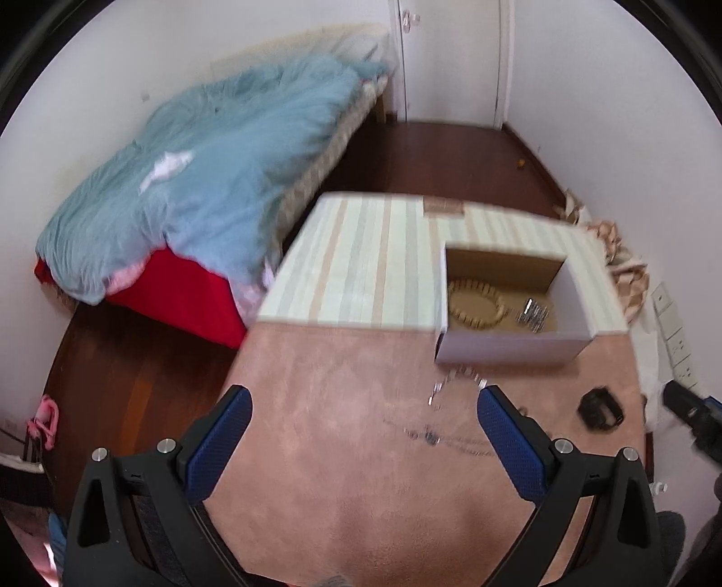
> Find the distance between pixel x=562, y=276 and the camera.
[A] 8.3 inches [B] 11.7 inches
[B] 11.7 inches
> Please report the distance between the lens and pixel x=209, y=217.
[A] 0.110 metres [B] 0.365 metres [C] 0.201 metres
[B] 0.365 metres
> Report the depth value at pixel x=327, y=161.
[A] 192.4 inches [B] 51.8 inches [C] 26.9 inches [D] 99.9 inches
[C] 26.9 inches
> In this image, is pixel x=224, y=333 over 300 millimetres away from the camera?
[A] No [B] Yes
[B] Yes
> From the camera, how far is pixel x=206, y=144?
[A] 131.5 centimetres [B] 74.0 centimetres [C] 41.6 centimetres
[C] 41.6 centimetres
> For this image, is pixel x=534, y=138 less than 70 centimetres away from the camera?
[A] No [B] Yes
[A] No
